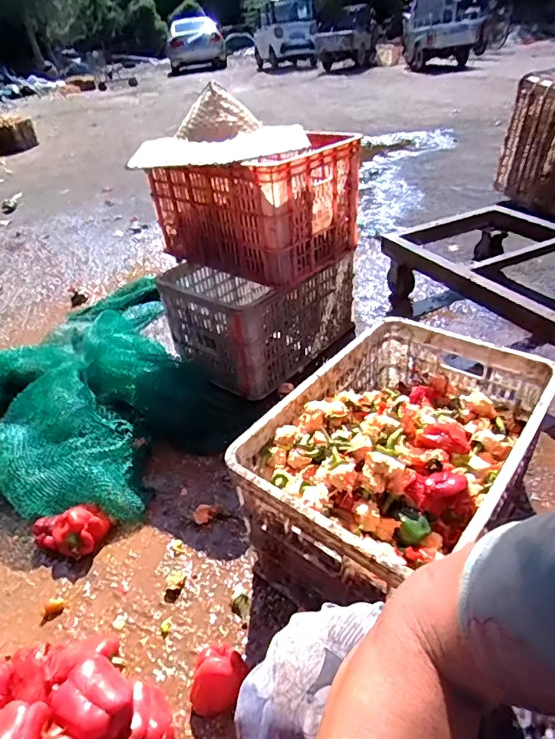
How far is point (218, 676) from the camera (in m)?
0.642
